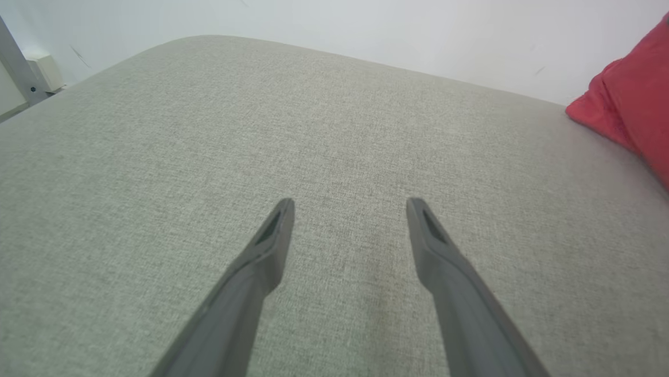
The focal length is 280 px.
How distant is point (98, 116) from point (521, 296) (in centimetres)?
32.7

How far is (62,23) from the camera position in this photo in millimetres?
621

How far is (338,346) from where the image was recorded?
12.4 centimetres

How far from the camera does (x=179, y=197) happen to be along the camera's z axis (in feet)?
0.563

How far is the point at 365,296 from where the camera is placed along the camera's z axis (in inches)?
5.46

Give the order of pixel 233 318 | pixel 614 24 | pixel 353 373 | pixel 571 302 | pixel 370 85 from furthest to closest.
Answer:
pixel 614 24 → pixel 370 85 → pixel 571 302 → pixel 353 373 → pixel 233 318

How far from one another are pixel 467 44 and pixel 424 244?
54.8cm

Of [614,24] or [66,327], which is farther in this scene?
[614,24]

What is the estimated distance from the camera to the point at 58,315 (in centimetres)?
12.5

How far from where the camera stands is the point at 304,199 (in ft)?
0.577

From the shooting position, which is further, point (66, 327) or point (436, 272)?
point (66, 327)

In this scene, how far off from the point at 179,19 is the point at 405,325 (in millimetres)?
701

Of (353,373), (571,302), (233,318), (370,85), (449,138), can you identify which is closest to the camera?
(233,318)

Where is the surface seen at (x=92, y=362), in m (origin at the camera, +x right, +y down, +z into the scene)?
(-0.106, 0.076, 0.115)

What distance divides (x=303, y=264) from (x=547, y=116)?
12.82 inches

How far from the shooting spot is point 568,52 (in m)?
0.470

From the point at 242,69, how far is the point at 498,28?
451mm

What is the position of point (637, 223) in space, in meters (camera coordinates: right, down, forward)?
(0.227, 0.025, 0.185)

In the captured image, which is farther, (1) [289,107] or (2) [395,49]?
(2) [395,49]

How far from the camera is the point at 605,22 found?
16.96 inches

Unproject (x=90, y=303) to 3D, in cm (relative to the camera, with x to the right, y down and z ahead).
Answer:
(-11.7, 5.5, 12.9)

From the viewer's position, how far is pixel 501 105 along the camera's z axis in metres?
0.308

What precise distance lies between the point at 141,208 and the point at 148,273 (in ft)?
0.144
